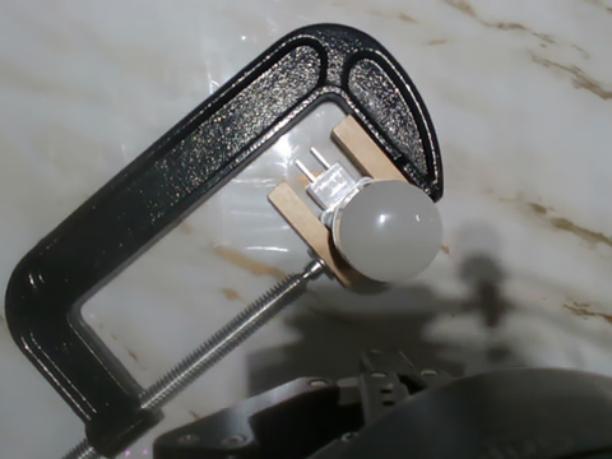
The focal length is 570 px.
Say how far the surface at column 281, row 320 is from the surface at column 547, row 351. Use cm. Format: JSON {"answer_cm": 17.6}
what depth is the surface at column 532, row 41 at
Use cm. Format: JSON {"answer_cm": 37.6}
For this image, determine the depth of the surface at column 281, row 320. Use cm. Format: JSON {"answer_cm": 37.7}
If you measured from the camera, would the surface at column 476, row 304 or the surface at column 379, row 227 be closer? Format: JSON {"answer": "surface at column 379, row 227"}
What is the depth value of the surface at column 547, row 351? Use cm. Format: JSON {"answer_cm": 38.6}
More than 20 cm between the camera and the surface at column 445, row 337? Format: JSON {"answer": true}
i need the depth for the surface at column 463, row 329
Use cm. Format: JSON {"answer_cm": 38.3}
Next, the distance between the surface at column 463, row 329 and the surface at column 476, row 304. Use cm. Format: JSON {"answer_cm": 1.9}
